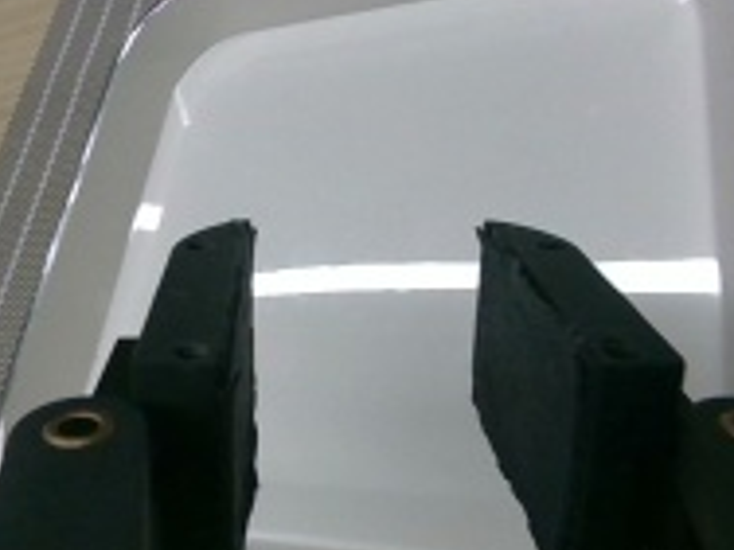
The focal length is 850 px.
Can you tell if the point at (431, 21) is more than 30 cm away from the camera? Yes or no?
No
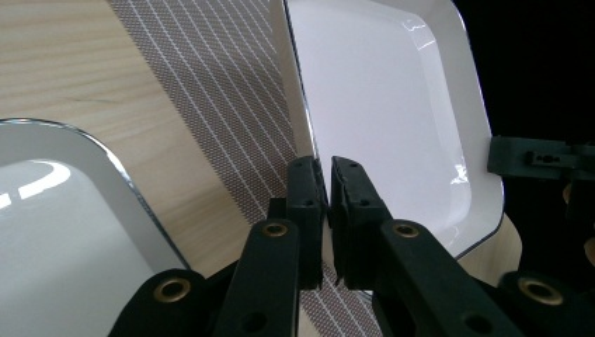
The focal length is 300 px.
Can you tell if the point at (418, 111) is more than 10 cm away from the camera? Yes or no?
Yes
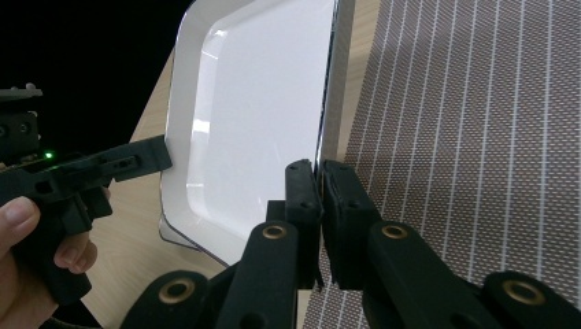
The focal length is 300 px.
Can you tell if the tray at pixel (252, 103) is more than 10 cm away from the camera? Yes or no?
Yes
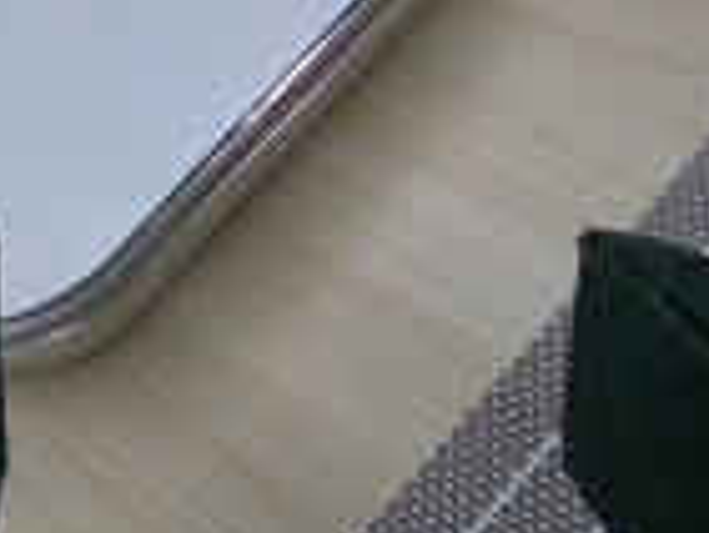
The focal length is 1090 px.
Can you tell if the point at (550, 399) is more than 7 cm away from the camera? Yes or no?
Yes
